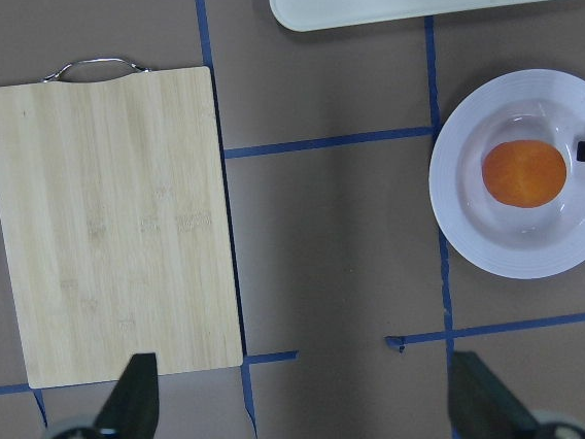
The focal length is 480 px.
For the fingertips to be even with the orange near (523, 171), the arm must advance 317mm.
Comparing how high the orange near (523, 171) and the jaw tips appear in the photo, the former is higher.
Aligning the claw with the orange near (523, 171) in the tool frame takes 242mm to the right and 44mm up.
